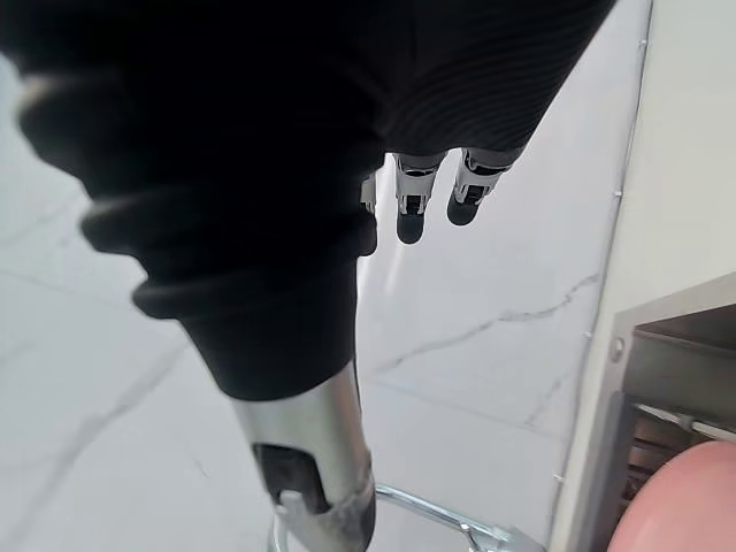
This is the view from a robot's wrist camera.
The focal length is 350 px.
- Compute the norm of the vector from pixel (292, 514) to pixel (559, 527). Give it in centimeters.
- 51.2 cm
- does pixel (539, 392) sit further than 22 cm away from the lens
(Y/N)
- Y
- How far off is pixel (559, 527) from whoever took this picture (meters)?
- 0.432 m
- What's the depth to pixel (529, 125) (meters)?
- 0.090 m
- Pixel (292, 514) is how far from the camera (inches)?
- 2.9 in
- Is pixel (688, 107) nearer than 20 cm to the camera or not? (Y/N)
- N
